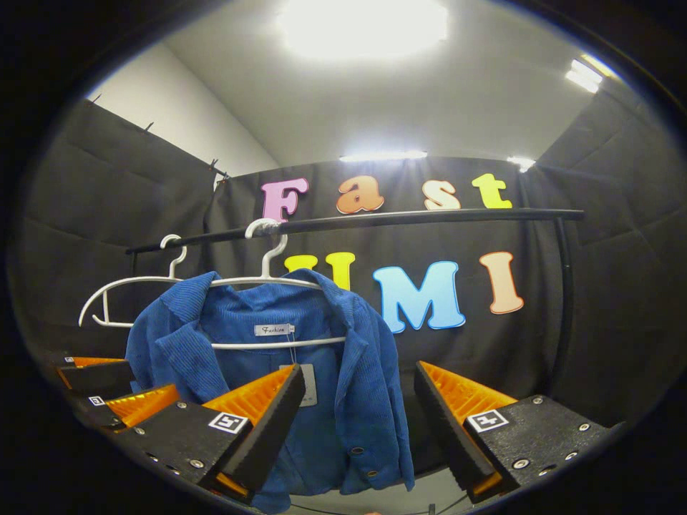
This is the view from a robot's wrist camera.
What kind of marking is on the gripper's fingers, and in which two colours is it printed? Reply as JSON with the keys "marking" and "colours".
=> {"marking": "square fiducial tag", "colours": ["black", "white"]}
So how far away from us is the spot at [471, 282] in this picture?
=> 78.9 centimeters
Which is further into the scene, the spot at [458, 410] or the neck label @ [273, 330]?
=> the neck label @ [273, 330]
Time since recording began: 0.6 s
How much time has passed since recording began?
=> 0.6 s have passed since recording began.
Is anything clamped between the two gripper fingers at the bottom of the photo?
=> No, the gripper's fingers are open and nothing is clamped between them.
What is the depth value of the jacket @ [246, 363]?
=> 24.9 centimeters
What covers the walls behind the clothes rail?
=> Black fabric-like sheets cover the area behind the rail.
